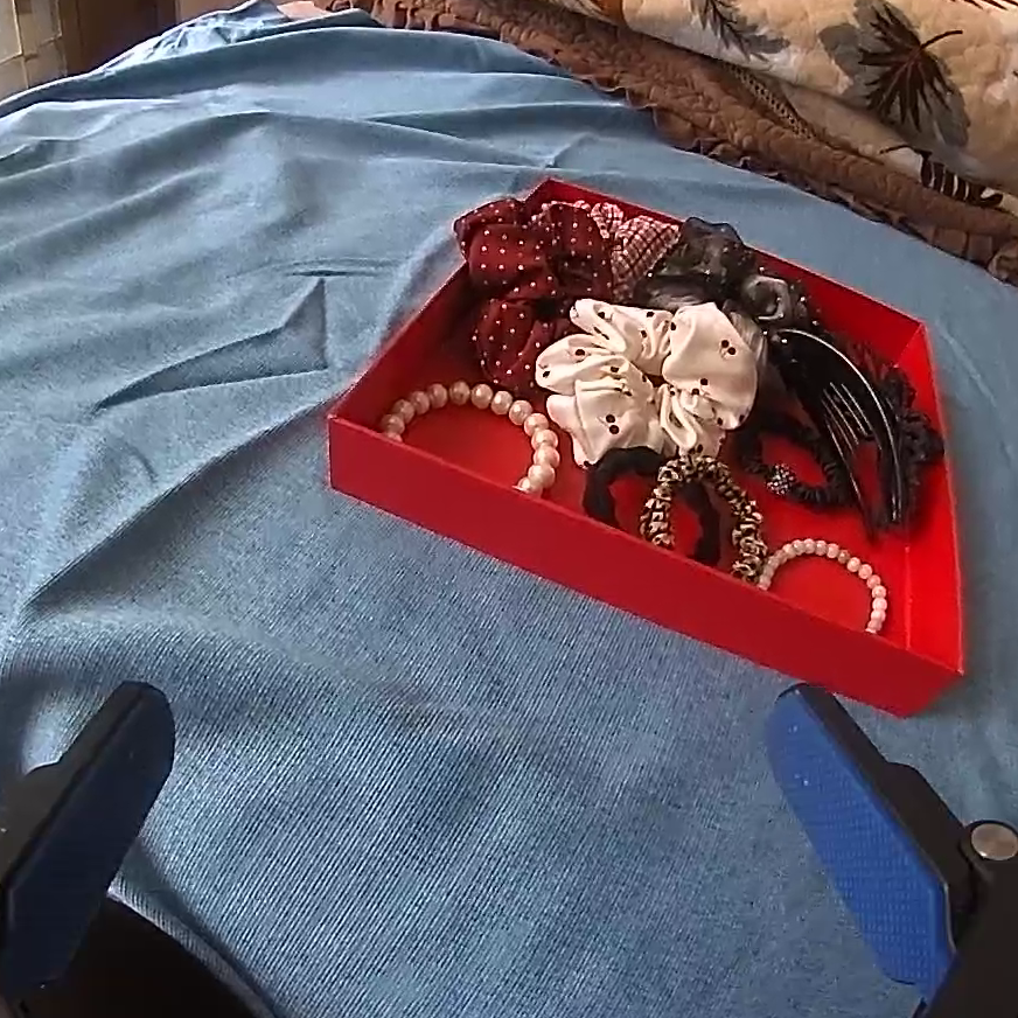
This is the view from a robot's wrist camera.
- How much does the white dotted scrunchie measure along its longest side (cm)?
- 8.9cm
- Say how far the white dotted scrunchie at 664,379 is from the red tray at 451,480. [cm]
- 10.4cm
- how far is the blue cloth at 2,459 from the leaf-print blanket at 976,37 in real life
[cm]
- 70.8cm
